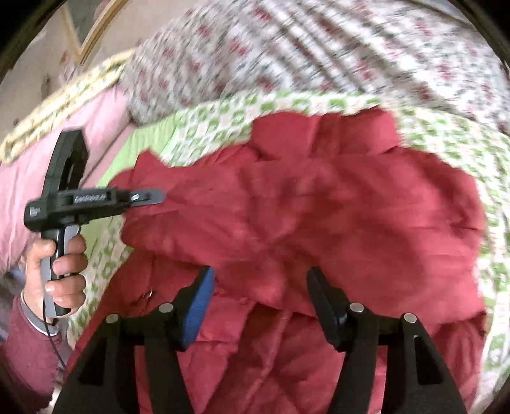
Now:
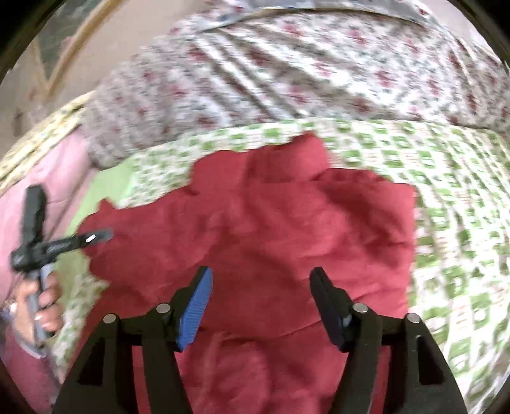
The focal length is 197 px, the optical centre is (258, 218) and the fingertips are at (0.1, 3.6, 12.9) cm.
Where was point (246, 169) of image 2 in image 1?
[317, 134]
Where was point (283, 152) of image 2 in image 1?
[358, 122]
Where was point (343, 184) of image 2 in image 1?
[426, 162]
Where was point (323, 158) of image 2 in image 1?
[394, 135]
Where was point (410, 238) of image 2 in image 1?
[481, 226]
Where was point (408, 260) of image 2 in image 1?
[477, 246]
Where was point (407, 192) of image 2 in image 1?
[473, 184]
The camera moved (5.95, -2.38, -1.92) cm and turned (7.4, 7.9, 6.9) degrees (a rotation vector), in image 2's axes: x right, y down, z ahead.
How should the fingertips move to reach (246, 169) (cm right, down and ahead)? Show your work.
Match in image 1: (317, 134)
Lens distortion: too large to triangulate
Depth ≈ 33.6 cm
Right of the camera ≈ -2.1 cm
Down from the camera ≈ -8.5 cm
From the fingertips = (right, down, depth) - fingertips = (-2.1, -8.5, 33.6) - (0.1, 3.6, 12.9) = (-2.2, -12.1, 20.7) cm
Between the fingers? no
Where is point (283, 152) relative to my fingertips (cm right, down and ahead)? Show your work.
Match in image 1: (358, 122)
Lens distortion: too large to triangulate
Depth ≈ 30.5 cm
Right of the camera ≈ 4.1 cm
Down from the camera ≈ -10.7 cm
From the fingertips = (right, down, depth) - fingertips = (4.1, -10.7, 30.5) - (0.1, 3.6, 12.9) = (4.0, -14.3, 17.6) cm
Between the fingers? no
